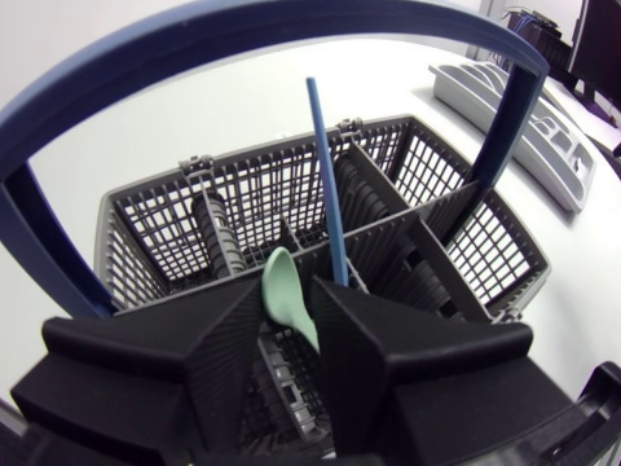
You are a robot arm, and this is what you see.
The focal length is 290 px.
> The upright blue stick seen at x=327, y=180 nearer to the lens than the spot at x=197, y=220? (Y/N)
Y
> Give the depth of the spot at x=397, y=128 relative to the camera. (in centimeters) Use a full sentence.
From the lens, the spot at x=397, y=128 is about 19.7 cm away.
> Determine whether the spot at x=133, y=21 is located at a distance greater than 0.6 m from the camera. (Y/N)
N
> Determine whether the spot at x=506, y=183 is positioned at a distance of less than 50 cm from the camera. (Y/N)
Y
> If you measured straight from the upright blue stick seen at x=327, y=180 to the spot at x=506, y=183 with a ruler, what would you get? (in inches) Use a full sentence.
The vector from the upright blue stick seen at x=327, y=180 to the spot at x=506, y=183 has a length of 14.6 in.
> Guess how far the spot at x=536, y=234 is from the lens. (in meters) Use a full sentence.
Along the camera's viewing axis, the spot at x=536, y=234 is 0.298 m out.
